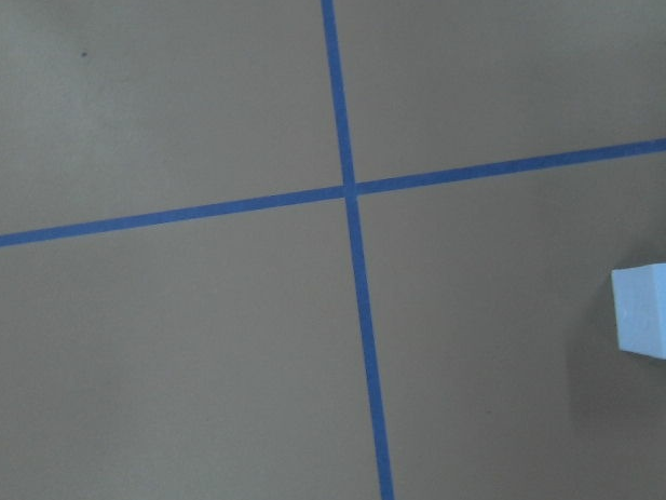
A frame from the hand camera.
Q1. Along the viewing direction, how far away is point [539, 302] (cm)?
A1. Close to 38.8 centimeters.

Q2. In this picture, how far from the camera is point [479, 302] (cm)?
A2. The camera is 39.2 centimeters from point [479, 302].

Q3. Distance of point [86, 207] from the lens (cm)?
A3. 42.5 centimeters from the camera.

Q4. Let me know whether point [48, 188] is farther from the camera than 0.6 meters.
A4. no

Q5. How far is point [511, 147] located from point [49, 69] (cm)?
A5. My estimate is 39.9 centimeters.

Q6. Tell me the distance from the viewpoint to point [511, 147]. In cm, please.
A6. The camera is 40.0 centimeters from point [511, 147].

